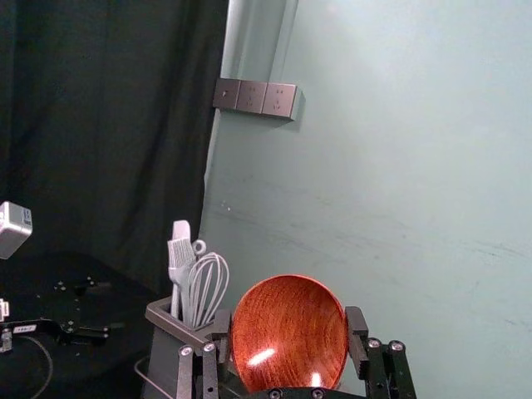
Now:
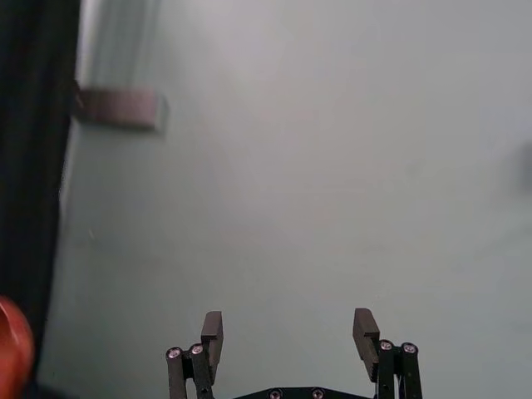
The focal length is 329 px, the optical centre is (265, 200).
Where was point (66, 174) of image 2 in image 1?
[209, 155]
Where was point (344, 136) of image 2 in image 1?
[484, 135]
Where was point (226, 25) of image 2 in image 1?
[365, 19]
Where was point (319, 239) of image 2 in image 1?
[447, 232]
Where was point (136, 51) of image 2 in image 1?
[274, 45]
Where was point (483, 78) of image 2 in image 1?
out of view
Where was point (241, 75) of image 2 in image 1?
[378, 70]
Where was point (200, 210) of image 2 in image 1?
[331, 196]
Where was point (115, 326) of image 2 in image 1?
[250, 286]
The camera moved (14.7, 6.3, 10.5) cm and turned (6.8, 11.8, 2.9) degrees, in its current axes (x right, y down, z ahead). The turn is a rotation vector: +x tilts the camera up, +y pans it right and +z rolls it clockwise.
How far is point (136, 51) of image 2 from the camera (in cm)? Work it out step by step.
In image 1: (274, 45)
Lens distortion: small
Corrected for the turn = (274, 45) rotated by (-6.8, -11.8, -2.9) degrees = (200, 90)
Disparity in x = 200 - 136 = 64 px
Pixels from centre = 200 - 265 = -65 px
Depth = (focal length * move right - pixels from centre * move ahead) / disparity = (329 * 14.7 - (-65) * 10.5) / 64 = (4836.3 - (-682.5)) / 64 = 5518.8 / 64 = 86.2 cm
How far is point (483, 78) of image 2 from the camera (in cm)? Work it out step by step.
In image 1: out of view, so can't triangulate
Estimated depth ≈ 62.9 cm
